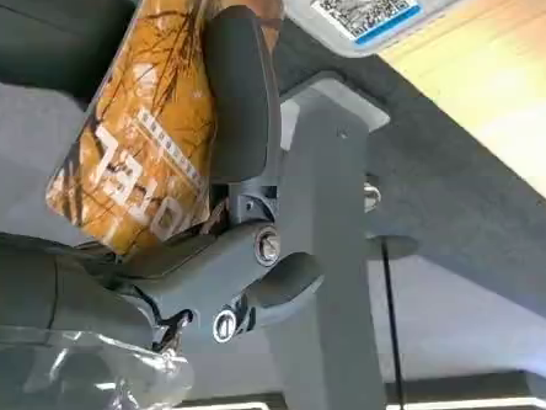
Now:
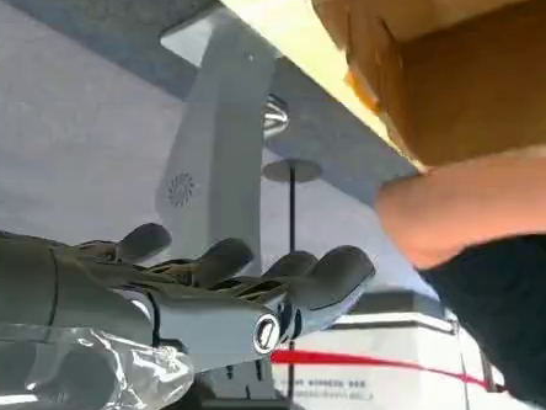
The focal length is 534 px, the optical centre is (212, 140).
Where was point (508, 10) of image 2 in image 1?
out of view
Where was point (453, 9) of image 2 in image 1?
out of view
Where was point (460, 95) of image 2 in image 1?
out of view
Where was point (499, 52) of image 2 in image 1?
out of view
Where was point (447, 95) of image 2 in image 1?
out of view
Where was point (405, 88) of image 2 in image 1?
out of view
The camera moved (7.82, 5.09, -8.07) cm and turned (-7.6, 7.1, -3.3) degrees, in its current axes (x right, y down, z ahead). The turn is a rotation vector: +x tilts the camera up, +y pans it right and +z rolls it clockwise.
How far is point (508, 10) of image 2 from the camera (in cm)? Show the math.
Same point in image 1: out of view, so can't triangulate
Depth by eye ≈ 21.3 cm
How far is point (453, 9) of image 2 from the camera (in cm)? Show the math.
Same point in image 1: out of view, so can't triangulate
Depth by eye ≈ 21.9 cm
